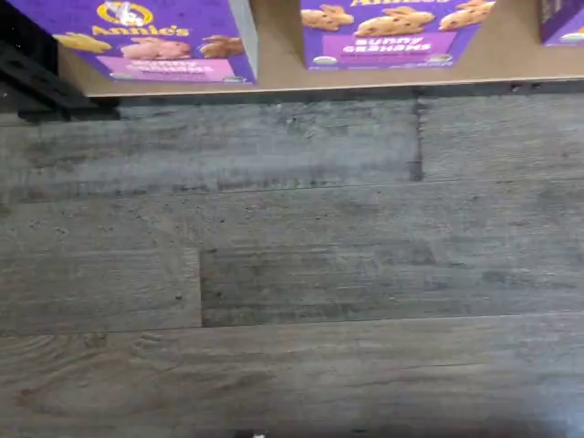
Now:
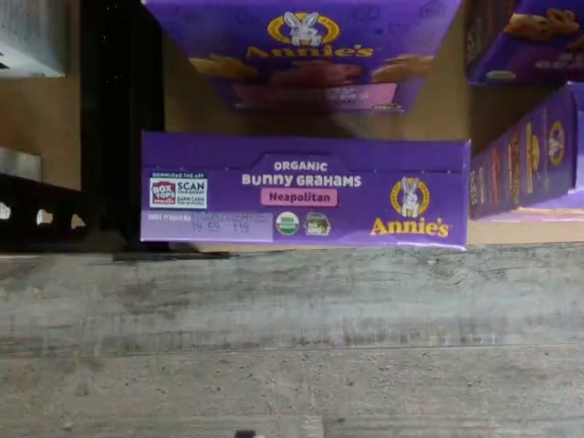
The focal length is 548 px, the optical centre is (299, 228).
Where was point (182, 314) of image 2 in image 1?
[79, 167]
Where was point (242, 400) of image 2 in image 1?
[131, 237]
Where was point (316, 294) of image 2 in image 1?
[194, 149]
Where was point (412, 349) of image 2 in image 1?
[273, 192]
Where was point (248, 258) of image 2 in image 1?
[136, 119]
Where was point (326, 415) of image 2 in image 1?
[202, 247]
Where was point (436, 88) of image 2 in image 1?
out of view
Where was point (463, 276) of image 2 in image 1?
[314, 132]
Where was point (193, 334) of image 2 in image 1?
[89, 183]
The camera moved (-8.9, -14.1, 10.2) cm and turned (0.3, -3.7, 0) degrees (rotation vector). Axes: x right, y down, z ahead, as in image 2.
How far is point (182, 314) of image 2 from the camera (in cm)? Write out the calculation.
Same point in image 1: (79, 167)
Lens distortion: small
Corrected for the turn = (79, 167) rotated by (-0.3, 3.7, 0) degrees = (119, 171)
Disparity in y = 171 - 314 = -143 px
Pixels from centre = 171 - 228 = -57 px
Depth = (focal length * move down - pixels from centre * move ahead) / disparity = (548 * (-14.1) - (-57) * 10.2) / (-143) = (-7726.8 - (-581.4)) / (-143) = -7145.4 / (-143) = 50.0 cm
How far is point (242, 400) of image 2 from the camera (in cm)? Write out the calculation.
Same point in image 1: (131, 237)
Lens distortion: small
Corrected for the turn = (131, 237) rotated by (-0.3, 3.7, 0) degrees = (169, 240)
Disparity in y = 240 - 400 = -160 px
Pixels from centre = 240 - 228 = 12 px
Depth = (focal length * move down - pixels from centre * move ahead) / disparity = (548 * (-14.1) - 12 * 10.2) / (-160) = (-7726.8 - 122.4) / (-160) = -7849.2 / (-160) = 49.1 cm
